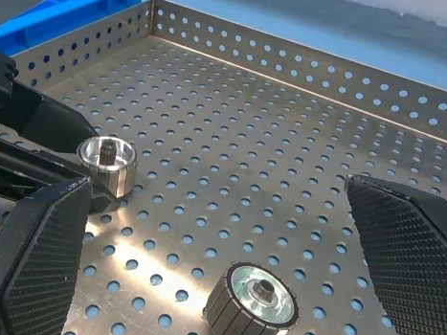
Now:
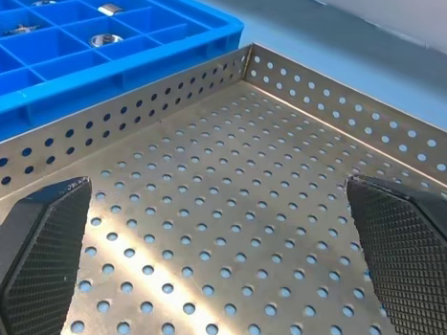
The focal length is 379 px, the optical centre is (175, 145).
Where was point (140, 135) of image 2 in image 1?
[54, 90]
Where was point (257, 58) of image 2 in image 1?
[160, 12]
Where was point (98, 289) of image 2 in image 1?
hidden
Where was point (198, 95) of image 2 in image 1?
[108, 50]
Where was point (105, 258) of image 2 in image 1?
hidden
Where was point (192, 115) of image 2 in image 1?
[104, 68]
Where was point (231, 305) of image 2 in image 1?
[144, 215]
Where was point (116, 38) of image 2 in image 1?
hidden
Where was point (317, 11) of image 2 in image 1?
out of view
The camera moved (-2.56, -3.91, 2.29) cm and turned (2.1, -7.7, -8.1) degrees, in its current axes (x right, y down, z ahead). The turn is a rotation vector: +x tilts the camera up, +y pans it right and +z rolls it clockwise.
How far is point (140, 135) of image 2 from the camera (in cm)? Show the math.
Same point in image 1: (54, 90)
Lens distortion: small
Without the rotation = (54, 90) rotated by (-2.1, 7.7, 8.1) degrees = (116, 93)
Shift in y = 93 - 135 = -42 px
Pixels from centre = 93 - 145 = -52 px
Depth = (focal length * move down - pixels from centre * move ahead) / shift = (379 * (-3.91) - (-52) * 2.29) / (-42) = (-1481.89 - (-119.08)) / (-42) = -1362.81 / (-42) = 32.4 cm
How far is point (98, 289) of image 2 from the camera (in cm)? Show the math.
Same point in image 1: hidden, so can't triangulate
Depth ≈ 20.5 cm
